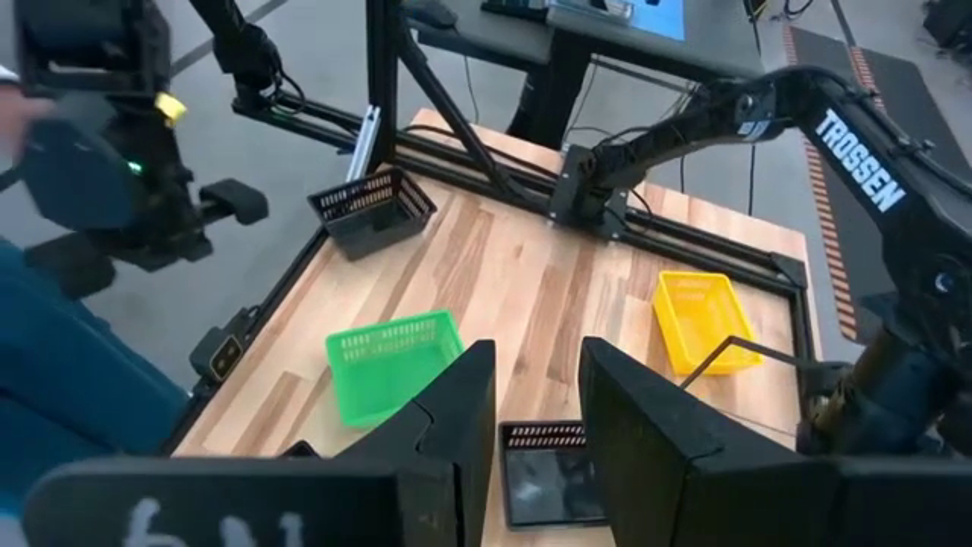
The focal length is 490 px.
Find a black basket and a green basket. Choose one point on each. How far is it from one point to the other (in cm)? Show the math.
Black basket: at (375, 210), depth ~ 78.2 cm
Green basket: at (389, 356), depth ~ 63.8 cm
Gap across the image ~ 21.4 cm
Depth gap = 78.2 - 63.8 = 14.4 cm
Total distance = sqrt(gap across the image**2 + depth gap**2) = sqrt(21.4**2 + 14.4**2) = 25.8 cm
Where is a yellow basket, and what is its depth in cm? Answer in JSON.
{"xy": [700, 313], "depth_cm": 76.5}
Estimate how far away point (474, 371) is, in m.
0.09
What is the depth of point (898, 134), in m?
0.36
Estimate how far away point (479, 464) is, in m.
0.07
